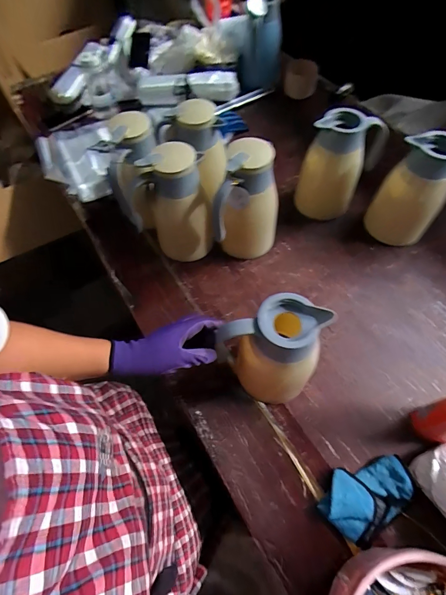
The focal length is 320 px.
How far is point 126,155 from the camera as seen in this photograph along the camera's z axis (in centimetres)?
69.9

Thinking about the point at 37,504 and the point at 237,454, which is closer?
the point at 37,504

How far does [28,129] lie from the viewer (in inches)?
51.39

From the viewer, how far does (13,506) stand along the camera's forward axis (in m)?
0.18

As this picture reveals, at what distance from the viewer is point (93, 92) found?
4.584 ft

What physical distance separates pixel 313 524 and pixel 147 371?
1.246 feet

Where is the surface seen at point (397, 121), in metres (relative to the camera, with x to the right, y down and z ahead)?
(0.654, -0.662, 1.201)

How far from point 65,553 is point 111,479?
0.290 feet

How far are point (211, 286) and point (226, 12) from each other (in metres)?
0.91

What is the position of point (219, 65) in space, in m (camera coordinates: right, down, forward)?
(-0.011, -0.792, 1.090)

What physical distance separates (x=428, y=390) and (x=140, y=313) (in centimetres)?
61.8

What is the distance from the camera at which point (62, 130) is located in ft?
4.01

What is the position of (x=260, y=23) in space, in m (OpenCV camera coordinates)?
(0.108, -0.797, 0.929)

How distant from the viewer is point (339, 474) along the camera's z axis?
544 millimetres

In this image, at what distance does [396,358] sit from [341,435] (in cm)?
19.9

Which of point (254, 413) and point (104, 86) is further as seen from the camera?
point (104, 86)

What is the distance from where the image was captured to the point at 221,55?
1049 millimetres

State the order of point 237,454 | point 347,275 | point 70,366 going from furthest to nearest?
point 347,275, point 237,454, point 70,366

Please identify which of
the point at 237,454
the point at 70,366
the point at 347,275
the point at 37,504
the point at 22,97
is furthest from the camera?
the point at 22,97

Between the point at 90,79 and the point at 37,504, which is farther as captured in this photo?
the point at 90,79

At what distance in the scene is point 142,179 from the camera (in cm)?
64.0

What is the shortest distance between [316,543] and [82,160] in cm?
119.8

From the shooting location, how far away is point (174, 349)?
1.553 feet
